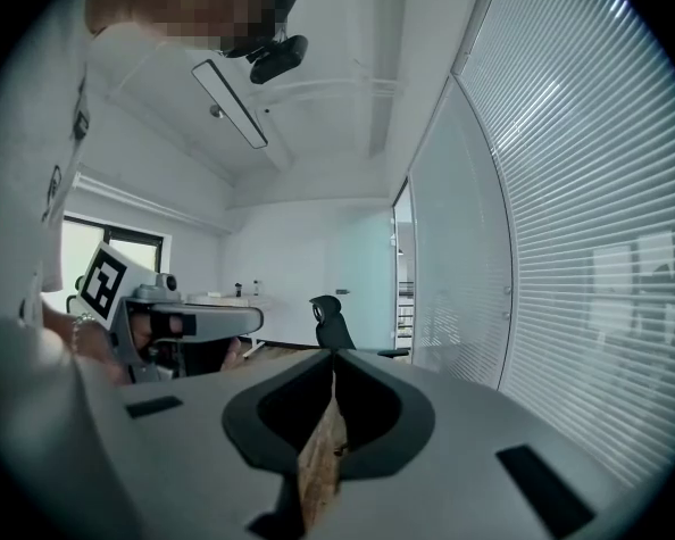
Q1. Work out how far pixel x=413, y=125 is from the camera's viewpoint.
A) 1.28 m
B) 0.74 m
C) 2.21 m
A1. A

Q2. how about pixel x=313, y=291, is it farther than 5.3 m from the camera
A) No
B) Yes
A2. A

Q3. Tell me the distance from the camera to pixel x=418, y=270.
A) 0.81 m
B) 2.93 m
C) 1.54 m
A3. C

Q4. checking depth order, pixel x=388, y=157 or pixel x=267, y=212 nearer the camera?
A) pixel x=388, y=157
B) pixel x=267, y=212
A4. A

Q5. Please tell me the depth of pixel x=299, y=290 as seen from the camera.
A) 1.30 m
B) 4.07 m
C) 2.79 m
D) 1.91 m
A5. C

Q6. At what distance from the camera does pixel x=243, y=191 appear?
A) 1.68 m
B) 3.12 m
A6. B

Q7. Pixel x=267, y=212 and pixel x=418, y=270: distance?
A) 1.62 m
B) 2.75 m
A7. B

